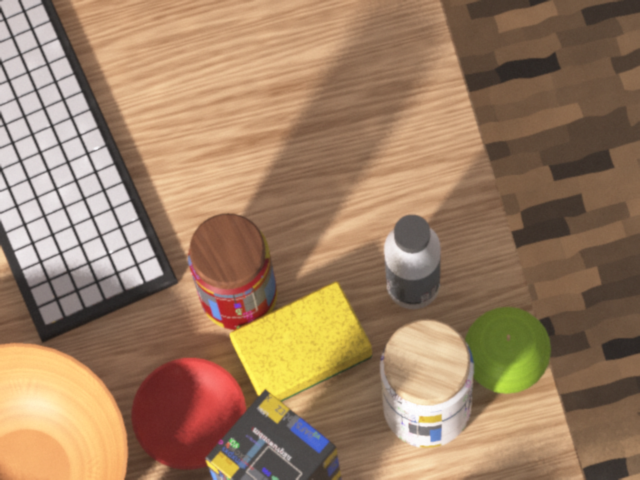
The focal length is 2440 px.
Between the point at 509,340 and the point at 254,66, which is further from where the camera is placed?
the point at 254,66

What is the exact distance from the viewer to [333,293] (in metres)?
2.10

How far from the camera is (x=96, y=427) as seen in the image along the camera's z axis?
2084mm

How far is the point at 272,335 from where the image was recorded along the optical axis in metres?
2.09

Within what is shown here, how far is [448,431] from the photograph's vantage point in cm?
204.7

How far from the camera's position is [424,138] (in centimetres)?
217.8

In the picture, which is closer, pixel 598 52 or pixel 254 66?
pixel 254 66

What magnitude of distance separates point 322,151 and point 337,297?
0.494 ft

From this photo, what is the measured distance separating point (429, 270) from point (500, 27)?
1013 millimetres

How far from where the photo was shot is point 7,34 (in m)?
2.21

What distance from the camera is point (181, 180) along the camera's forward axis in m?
2.18

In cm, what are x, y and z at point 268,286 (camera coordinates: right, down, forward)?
(-4.4, 3.9, 206.6)

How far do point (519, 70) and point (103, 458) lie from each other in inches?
42.31

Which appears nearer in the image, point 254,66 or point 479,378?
point 479,378

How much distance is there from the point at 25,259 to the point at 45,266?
19 mm

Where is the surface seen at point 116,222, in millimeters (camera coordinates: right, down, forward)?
(-180, -15, 2152)

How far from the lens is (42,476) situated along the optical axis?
2094 mm
